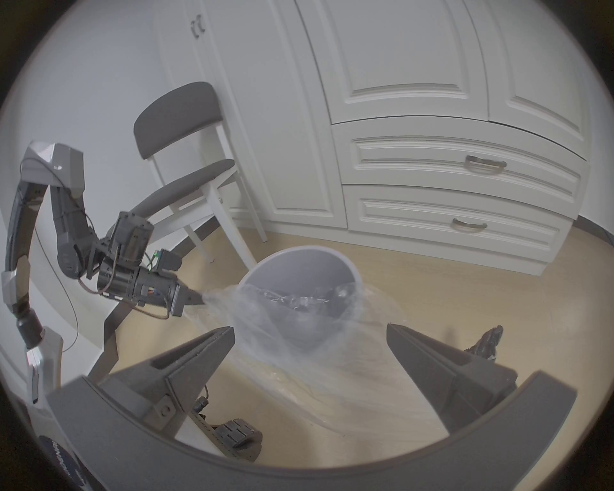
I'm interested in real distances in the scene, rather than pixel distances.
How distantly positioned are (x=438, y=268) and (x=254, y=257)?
2.486 feet

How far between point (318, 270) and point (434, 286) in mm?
384

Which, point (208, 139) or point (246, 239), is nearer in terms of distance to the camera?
point (208, 139)

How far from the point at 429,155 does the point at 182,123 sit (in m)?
0.81

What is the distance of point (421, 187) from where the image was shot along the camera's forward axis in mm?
380

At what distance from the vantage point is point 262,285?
0.34 m

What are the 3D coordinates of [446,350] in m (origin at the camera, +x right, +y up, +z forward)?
(0.059, -0.044, 0.050)

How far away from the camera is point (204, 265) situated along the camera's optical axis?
83.0 centimetres

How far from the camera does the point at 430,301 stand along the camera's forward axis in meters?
0.40

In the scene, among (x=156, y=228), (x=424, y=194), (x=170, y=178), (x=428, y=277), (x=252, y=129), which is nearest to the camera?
(x=156, y=228)

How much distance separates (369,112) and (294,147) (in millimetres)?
257

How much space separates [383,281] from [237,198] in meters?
0.80

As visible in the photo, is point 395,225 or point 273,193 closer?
point 395,225

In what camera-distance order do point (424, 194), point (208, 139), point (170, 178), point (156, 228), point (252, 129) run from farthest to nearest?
point (170, 178)
point (208, 139)
point (252, 129)
point (424, 194)
point (156, 228)

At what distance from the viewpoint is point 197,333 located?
0.51 meters

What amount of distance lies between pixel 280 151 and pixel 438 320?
2.344 ft

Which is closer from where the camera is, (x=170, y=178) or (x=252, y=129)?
(x=252, y=129)

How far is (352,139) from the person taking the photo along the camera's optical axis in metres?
0.39

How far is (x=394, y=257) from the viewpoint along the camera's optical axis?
0.56 m

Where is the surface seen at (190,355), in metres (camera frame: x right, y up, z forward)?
(-0.046, -0.043, 0.050)

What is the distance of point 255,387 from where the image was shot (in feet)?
1.11

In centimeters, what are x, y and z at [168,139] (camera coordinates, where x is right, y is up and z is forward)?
(-53.8, 41.2, 45.2)

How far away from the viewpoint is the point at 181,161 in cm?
72.4
